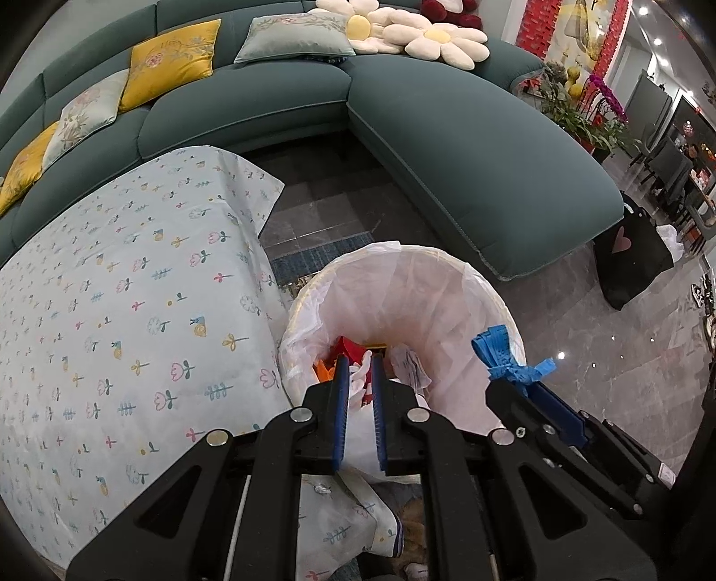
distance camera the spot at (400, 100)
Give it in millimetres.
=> Approximately 579 millimetres.
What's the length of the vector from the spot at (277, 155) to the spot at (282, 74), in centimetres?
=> Looks like 41.1 centimetres.
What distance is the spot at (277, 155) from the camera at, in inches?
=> It's roughly 40.7 inches from the lens.
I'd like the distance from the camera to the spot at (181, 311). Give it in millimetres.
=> Approximately 204 millimetres.
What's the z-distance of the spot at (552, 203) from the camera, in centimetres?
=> 43.8 centimetres.
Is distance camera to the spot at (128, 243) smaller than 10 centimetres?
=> No
